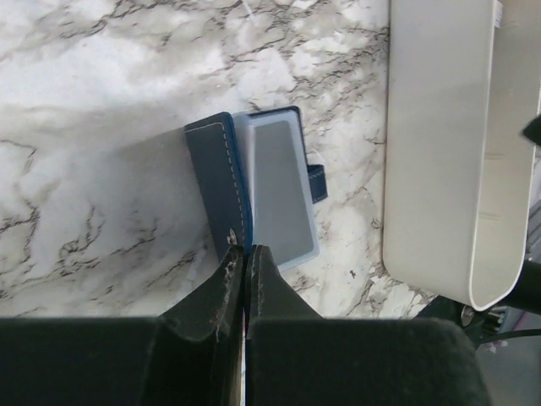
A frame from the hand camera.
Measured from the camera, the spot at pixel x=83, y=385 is 30 mm away.
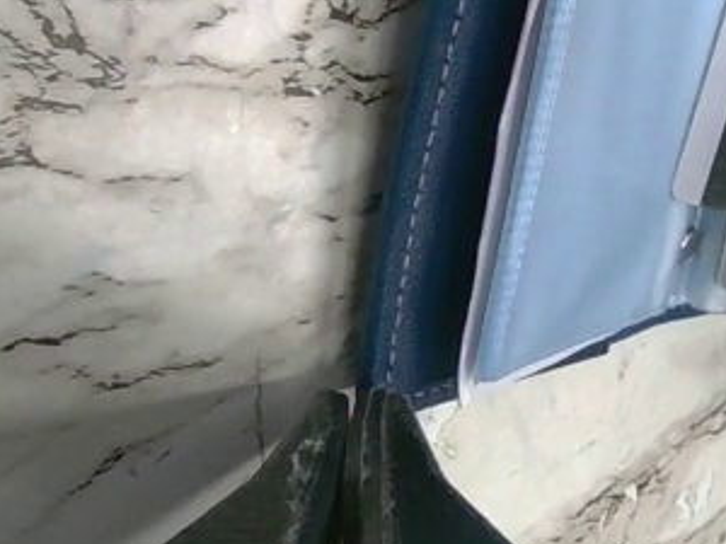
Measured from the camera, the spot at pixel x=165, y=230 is 129 mm away.
